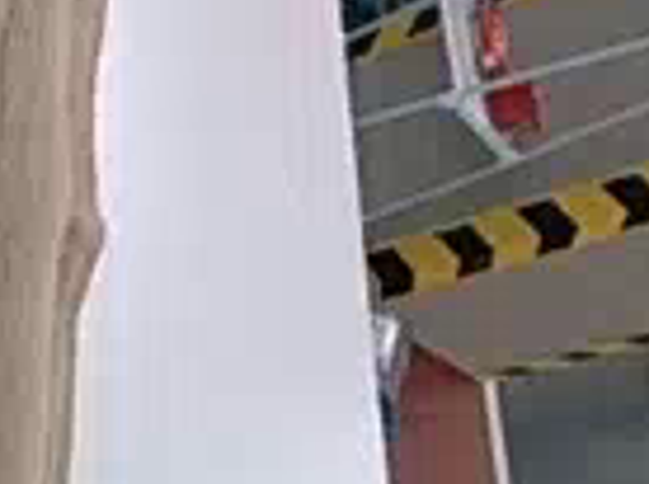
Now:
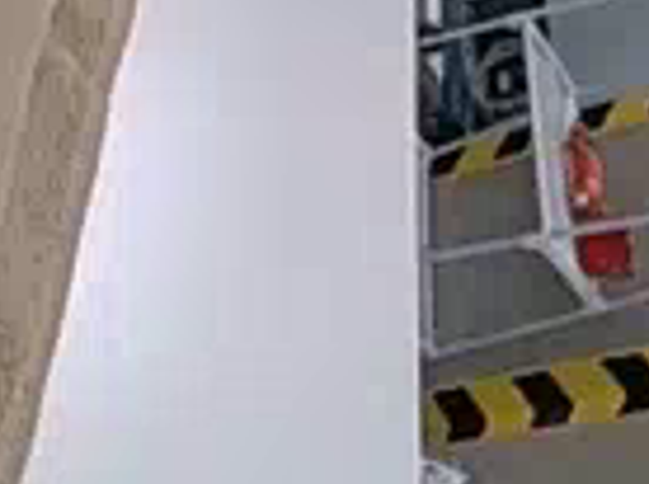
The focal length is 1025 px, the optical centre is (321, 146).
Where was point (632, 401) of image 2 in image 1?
[546, 243]
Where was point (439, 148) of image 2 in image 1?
[355, 31]
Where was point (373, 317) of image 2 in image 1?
[315, 31]
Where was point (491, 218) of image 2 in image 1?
[407, 91]
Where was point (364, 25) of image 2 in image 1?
out of view
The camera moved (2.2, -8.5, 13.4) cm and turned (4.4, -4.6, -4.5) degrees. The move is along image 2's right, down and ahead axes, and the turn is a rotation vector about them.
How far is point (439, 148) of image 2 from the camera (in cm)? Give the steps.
Match in image 1: (355, 31)
Lens distortion: small
With the camera's turn undone = (355, 31) rotated by (-4.4, 4.6, 4.5) degrees = (443, 116)
Parallax in y = 116 - 148 = -32 px
Pixels from centre = 116 - 146 = -30 px
Depth = (focal length * move down - pixels from centre * move ahead) / parallax = (1025 * (-8.5) - (-30) * 13.4) / (-32) = (-8712.5 - (-402)) / (-32) = -8310.5 / (-32) = 259.7 cm
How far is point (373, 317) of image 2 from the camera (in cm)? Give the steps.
Match in image 1: (315, 31)
Lens distortion: small
With the camera's turn undone = (315, 31) rotated by (-4.4, 4.6, 4.5) degrees = (403, 113)
Parallax in y = 113 - 317 = -204 px
Pixels from centre = 113 - 146 = -33 px
Depth = (focal length * move down - pixels from centre * move ahead) / parallax = (1025 * (-8.5) - (-33) * 13.4) / (-204) = (-8712.5 - (-442.2)) / (-204) = -8270.3 / (-204) = 40.5 cm
